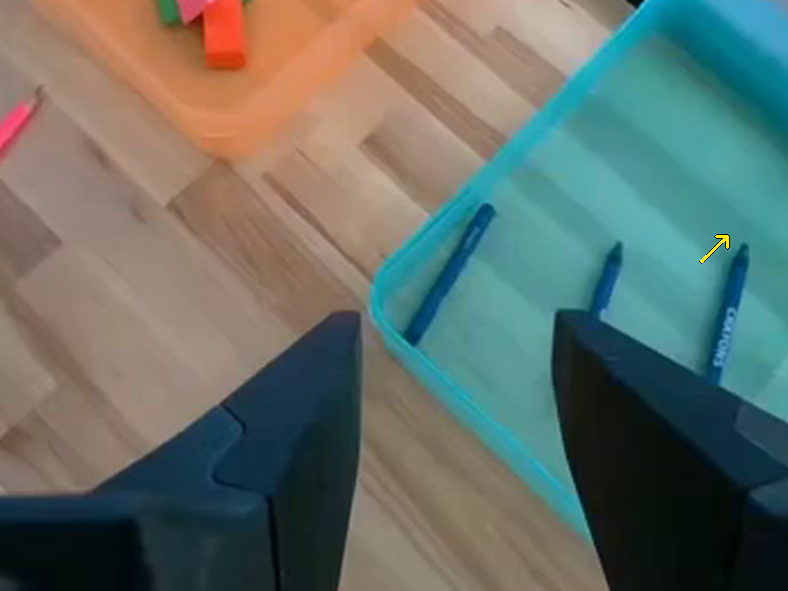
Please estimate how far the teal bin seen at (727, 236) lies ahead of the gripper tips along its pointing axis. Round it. Measured along the approach axis, the fingertips are short of the teal bin seen at (727, 236) by 0.27 m.
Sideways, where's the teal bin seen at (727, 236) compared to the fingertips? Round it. The side offset from the fingertips to the teal bin seen at (727, 236) works out to 0.17 m right.
